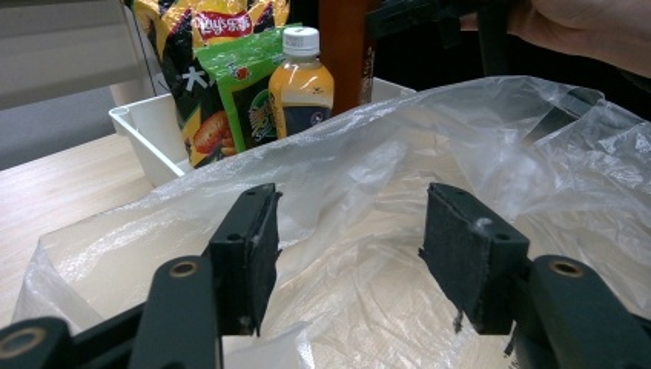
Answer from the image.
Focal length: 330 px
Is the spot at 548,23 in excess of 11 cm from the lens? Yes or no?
Yes.
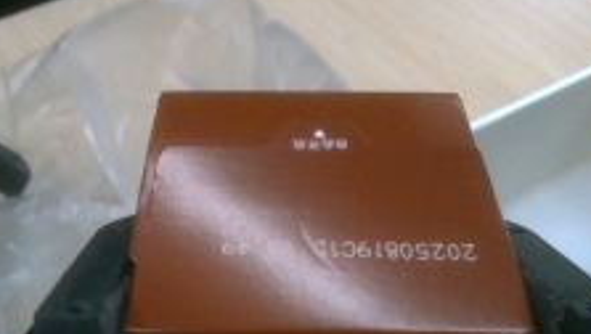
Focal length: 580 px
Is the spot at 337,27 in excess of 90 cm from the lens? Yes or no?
No.
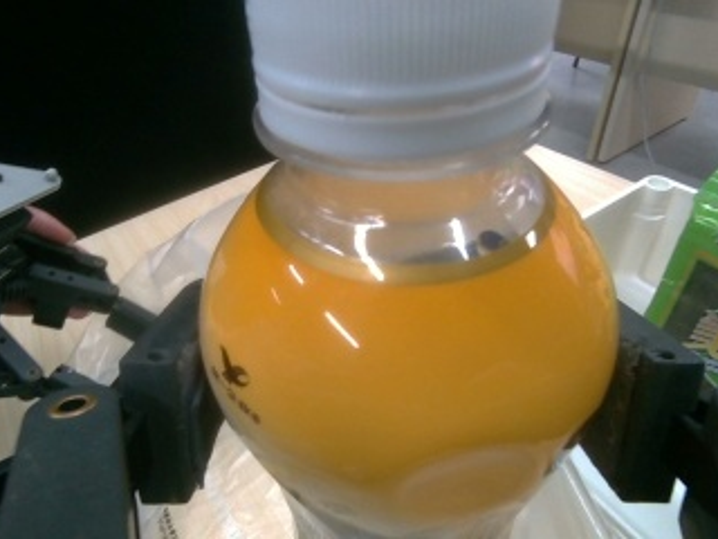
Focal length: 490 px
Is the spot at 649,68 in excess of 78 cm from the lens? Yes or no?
Yes.
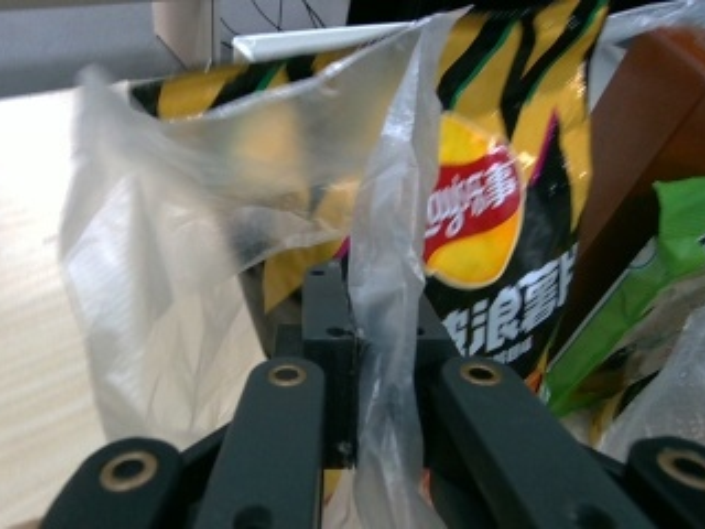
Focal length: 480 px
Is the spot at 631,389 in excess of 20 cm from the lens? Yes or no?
Yes.
